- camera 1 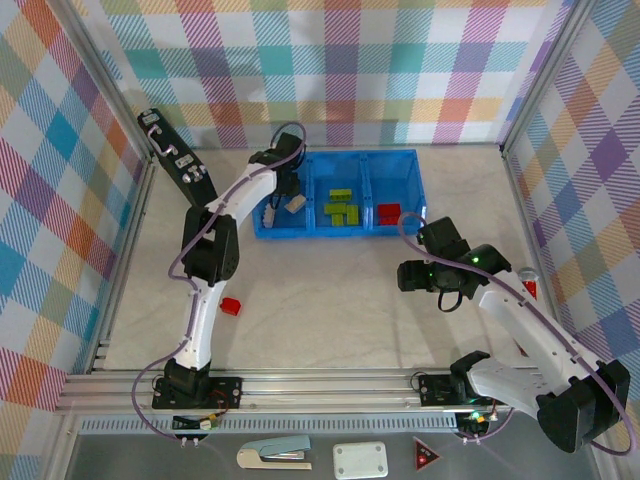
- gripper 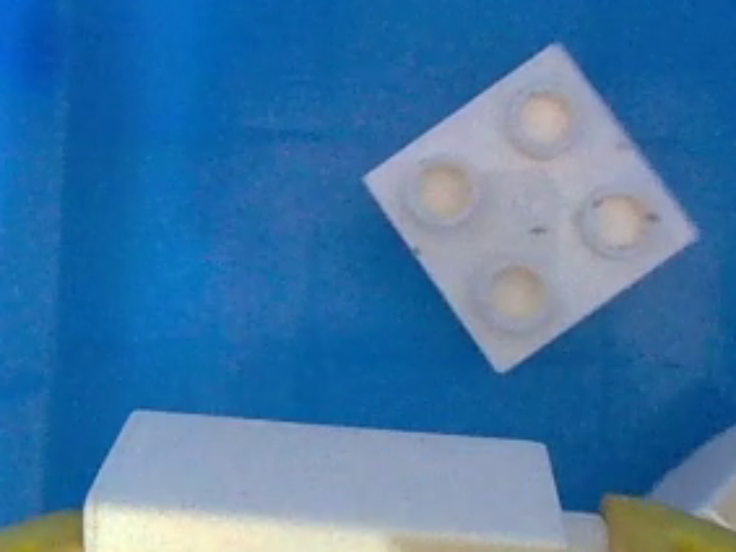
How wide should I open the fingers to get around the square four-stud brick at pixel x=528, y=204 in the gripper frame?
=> 3.2 cm
